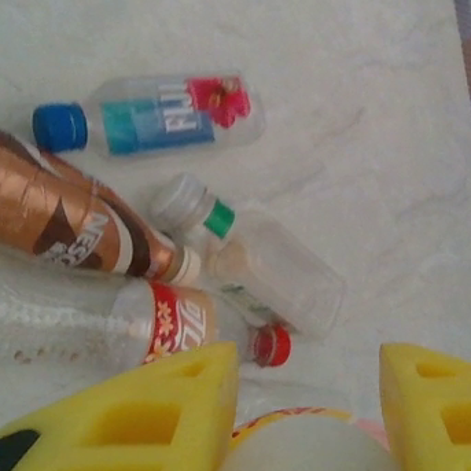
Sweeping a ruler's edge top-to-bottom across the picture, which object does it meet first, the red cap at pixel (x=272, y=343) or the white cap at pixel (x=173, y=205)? the white cap
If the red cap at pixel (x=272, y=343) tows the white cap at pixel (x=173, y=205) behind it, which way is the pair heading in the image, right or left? right
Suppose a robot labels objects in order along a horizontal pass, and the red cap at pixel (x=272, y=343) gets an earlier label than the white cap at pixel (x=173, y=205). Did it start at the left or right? right
